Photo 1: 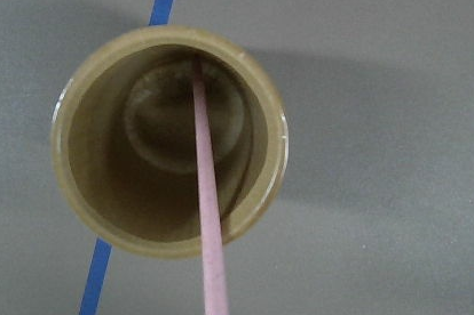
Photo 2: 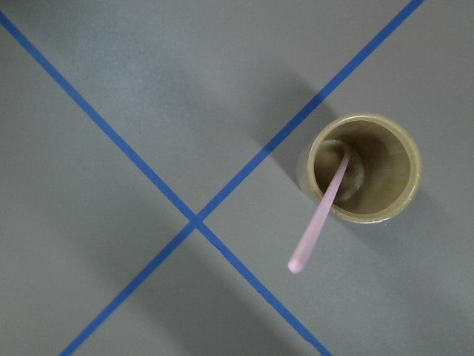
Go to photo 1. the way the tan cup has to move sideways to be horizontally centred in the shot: right.
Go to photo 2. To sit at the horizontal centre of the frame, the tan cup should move left.
